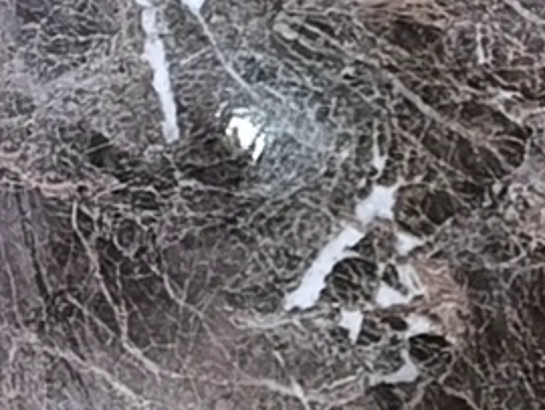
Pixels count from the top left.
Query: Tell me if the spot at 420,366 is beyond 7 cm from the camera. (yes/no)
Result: yes
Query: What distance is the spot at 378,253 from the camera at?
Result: 16.6 cm
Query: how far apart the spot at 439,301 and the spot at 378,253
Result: 1.9 cm
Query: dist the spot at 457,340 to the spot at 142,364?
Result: 8.0 cm
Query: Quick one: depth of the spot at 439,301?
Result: 16.0 cm
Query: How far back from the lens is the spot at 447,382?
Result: 15.7 cm
